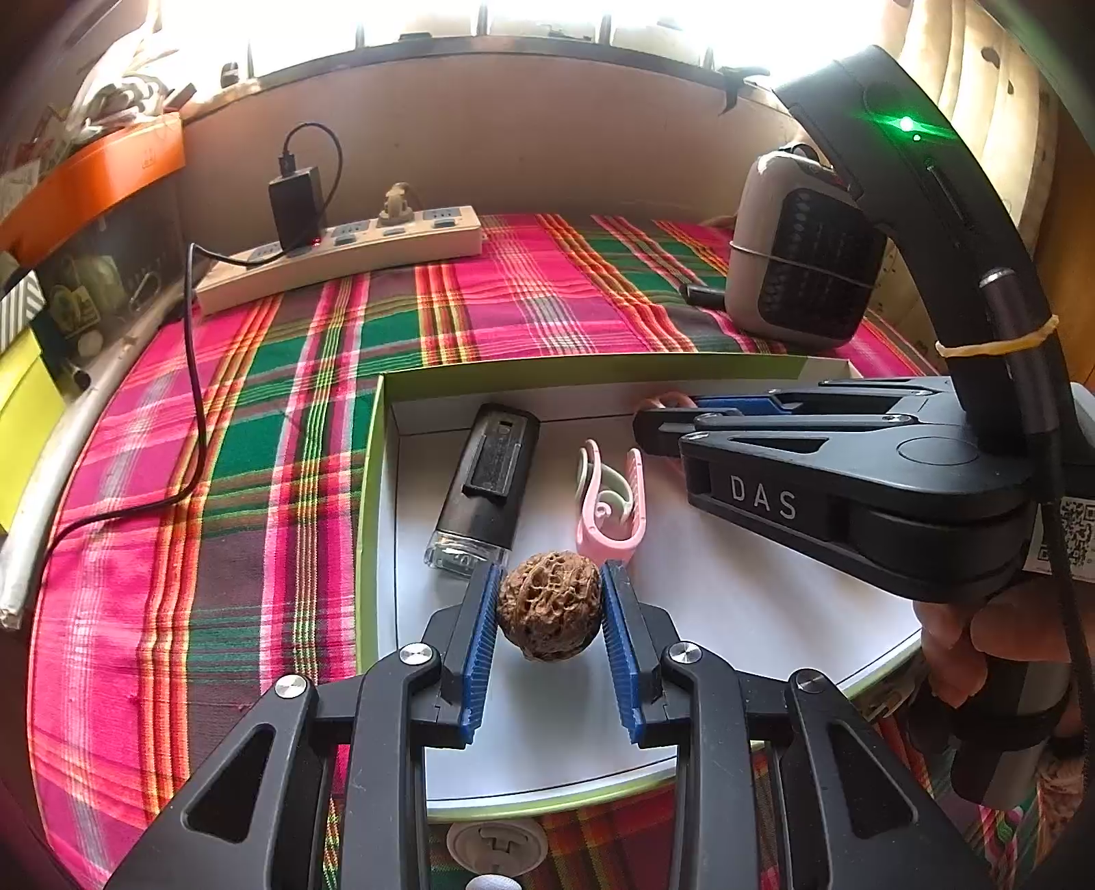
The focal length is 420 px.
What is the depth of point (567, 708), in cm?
11.2
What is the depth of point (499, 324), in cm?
23.8
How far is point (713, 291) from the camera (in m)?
0.282
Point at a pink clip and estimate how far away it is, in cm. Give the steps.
Pixel: (595, 498)
Endpoints: (579, 501), (645, 503)
Span in pixels = sqrt((645 - 579)^2 + (503 - 501)^2) = 66 px
Actual span ≈ 2.3 cm
Distance = focal length * actual span / span in pixels = 420 * 2.3 / 66 = 14.6 cm
